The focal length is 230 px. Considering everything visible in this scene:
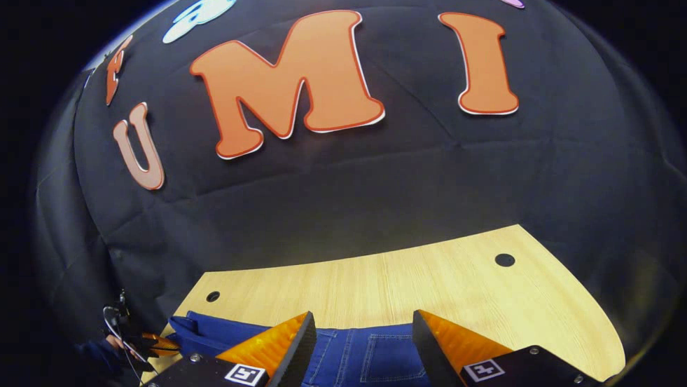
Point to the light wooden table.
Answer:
[396,283]

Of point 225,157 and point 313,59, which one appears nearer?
point 313,59

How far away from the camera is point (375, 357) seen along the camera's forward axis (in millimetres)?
267

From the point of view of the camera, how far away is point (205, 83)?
13.53 inches

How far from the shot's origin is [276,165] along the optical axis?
0.444m

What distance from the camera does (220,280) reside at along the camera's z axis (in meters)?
0.620

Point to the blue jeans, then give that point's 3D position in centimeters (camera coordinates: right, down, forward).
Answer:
(368, 369), at (3.5, 30.7, 24.5)

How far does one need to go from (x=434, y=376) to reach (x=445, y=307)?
1.157ft

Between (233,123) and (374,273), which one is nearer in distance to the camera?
(233,123)

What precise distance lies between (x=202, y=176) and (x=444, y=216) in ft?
1.958

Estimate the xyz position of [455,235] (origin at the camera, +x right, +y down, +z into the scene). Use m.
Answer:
(0.305, 0.122, 0.544)

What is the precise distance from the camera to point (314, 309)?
17.21 inches

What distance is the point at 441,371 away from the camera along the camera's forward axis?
6.4cm

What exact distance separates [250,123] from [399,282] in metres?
0.503

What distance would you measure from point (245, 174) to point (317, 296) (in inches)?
14.22

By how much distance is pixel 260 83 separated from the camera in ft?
1.155

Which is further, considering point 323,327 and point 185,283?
point 185,283

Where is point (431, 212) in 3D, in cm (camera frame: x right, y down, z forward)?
(21.1, 4.9, 50.4)

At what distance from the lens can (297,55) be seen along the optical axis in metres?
0.326
